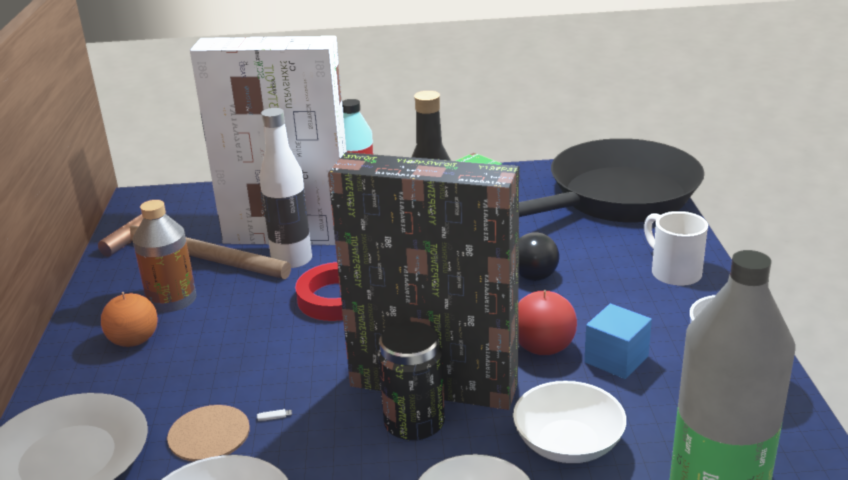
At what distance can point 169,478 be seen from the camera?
3.183 feet

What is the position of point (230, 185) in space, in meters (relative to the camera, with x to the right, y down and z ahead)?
(-0.285, -0.080, 1.405)

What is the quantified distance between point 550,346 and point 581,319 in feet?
0.373

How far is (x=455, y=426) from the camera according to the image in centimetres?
107.1

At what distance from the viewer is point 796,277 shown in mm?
3006

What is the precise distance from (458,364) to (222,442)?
0.277 metres

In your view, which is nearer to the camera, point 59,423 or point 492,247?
point 492,247

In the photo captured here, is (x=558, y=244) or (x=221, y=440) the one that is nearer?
(x=221, y=440)

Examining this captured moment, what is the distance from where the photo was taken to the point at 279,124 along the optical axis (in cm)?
129.5

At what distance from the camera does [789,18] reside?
17.342 ft

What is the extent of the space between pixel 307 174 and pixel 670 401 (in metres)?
0.606

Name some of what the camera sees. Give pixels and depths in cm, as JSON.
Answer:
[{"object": "coaster", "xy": [208, 432], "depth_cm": 107.5}]

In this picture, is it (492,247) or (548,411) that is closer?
(492,247)

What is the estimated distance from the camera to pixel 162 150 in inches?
160.99

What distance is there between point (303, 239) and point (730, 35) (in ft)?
13.978

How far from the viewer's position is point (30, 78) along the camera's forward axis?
1284mm

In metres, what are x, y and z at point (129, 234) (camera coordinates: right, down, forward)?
(-0.450, -0.008, 1.458)

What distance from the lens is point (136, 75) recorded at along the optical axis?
16.215ft
